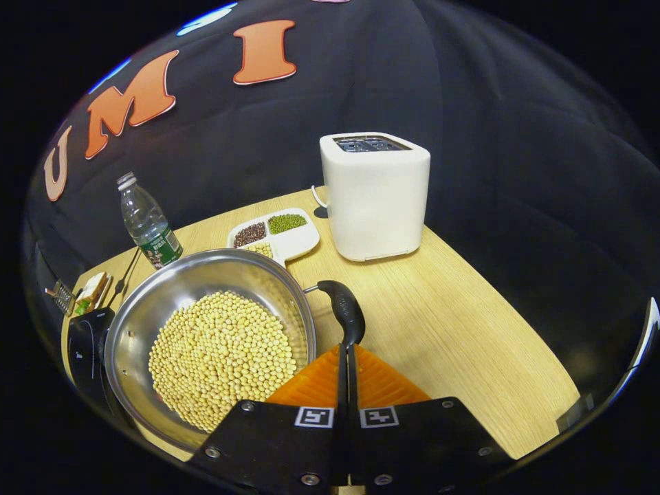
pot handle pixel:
(342, 312)
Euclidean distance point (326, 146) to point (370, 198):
10.2 centimeters
